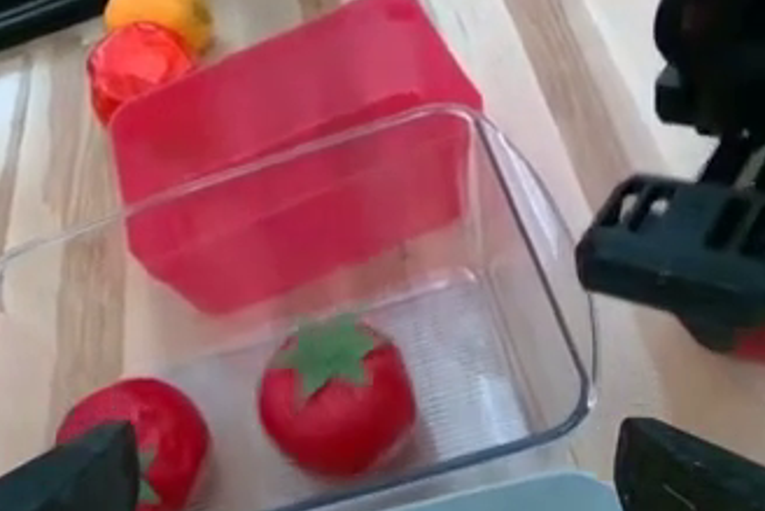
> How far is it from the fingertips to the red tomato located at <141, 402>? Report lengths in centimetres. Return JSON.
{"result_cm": 23.8}
